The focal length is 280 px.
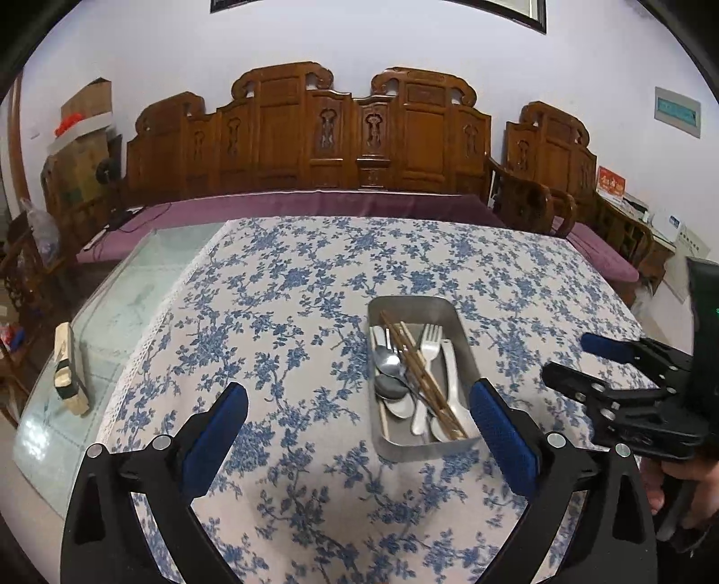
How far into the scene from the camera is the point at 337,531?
7.74 inches

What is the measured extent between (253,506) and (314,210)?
99.2cm

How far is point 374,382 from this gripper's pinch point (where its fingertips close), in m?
0.17

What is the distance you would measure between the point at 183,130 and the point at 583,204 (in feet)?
7.68

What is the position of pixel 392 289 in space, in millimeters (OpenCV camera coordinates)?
(58, -28, 474)

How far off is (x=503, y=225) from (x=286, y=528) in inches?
45.85

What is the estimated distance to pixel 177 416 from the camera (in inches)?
10.62

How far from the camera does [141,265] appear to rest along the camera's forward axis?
0.53 meters

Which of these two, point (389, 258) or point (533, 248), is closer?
point (389, 258)

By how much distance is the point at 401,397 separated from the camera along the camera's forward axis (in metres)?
0.29

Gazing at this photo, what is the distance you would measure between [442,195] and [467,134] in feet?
1.21

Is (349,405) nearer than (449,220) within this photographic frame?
Yes

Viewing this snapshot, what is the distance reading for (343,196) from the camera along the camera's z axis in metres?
1.12

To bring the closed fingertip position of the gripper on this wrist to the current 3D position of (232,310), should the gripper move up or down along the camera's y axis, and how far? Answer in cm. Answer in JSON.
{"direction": "up", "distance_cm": 2.7}

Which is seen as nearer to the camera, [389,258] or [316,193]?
[389,258]

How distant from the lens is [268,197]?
1.13 m

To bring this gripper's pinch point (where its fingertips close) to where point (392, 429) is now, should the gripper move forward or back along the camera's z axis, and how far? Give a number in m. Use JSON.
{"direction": "forward", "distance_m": 0.153}

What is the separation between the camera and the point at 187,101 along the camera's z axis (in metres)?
0.97

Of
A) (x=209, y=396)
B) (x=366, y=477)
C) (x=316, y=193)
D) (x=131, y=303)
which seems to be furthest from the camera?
(x=316, y=193)

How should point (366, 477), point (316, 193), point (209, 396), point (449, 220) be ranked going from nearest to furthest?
point (366, 477), point (209, 396), point (449, 220), point (316, 193)

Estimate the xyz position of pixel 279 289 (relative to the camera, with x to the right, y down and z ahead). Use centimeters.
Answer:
(-13.7, -2.7, 46.4)

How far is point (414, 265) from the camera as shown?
1.762ft

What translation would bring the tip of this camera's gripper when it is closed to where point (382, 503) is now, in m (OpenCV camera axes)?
(0.023, 0.159, 0.090)

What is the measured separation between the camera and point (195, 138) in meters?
1.08

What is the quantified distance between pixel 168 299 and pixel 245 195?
93.3cm

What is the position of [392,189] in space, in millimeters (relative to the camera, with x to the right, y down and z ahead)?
(158, -559, 1241)

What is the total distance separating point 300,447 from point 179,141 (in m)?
1.62
